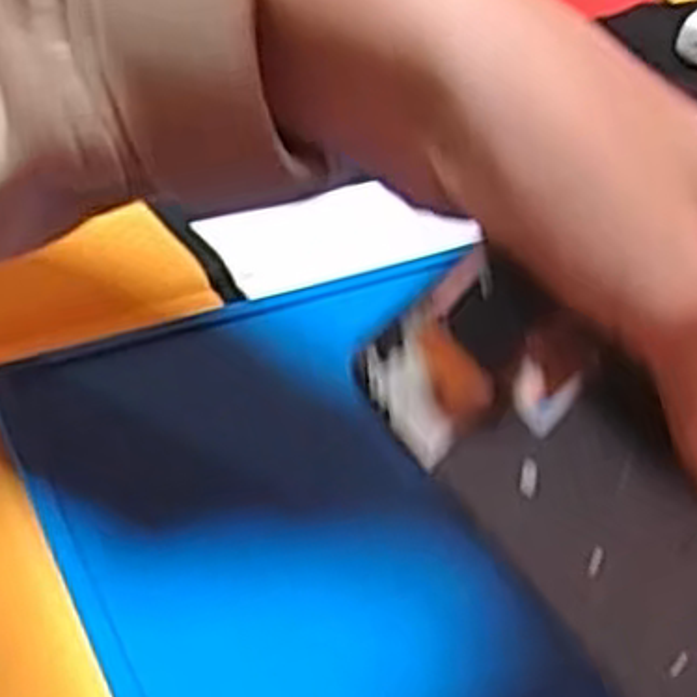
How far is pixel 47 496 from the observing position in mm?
328

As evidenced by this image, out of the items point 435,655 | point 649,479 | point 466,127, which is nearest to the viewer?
point 466,127

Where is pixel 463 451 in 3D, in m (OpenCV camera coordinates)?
(0.020, 0.018, 0.219)

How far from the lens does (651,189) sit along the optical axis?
0.216m

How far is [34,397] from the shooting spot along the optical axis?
35.0cm

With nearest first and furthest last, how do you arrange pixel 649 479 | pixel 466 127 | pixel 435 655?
pixel 466 127 < pixel 649 479 < pixel 435 655

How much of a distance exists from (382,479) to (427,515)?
0.053 ft

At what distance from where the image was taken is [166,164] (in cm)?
24.7

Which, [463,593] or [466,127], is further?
[463,593]

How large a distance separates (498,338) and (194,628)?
0.395ft

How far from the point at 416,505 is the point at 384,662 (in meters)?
0.045

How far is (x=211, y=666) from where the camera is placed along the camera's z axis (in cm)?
30.1

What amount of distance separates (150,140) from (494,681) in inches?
5.67

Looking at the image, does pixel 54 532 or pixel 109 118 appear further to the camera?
pixel 54 532

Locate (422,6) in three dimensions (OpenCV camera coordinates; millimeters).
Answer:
(13, -58, 219)

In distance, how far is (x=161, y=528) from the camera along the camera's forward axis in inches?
12.64

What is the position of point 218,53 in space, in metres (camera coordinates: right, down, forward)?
(-0.022, -0.052, 0.229)

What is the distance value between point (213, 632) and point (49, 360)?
0.320ft

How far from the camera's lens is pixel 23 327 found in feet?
1.212

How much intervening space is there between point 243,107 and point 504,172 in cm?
5.2

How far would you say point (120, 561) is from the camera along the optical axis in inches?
12.50

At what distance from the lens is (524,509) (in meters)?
0.223

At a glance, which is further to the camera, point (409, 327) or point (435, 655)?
point (435, 655)
